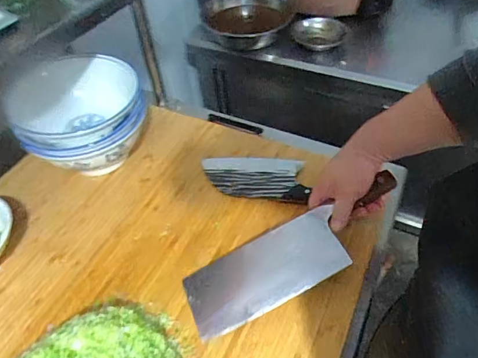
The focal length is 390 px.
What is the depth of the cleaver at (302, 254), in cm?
54.6
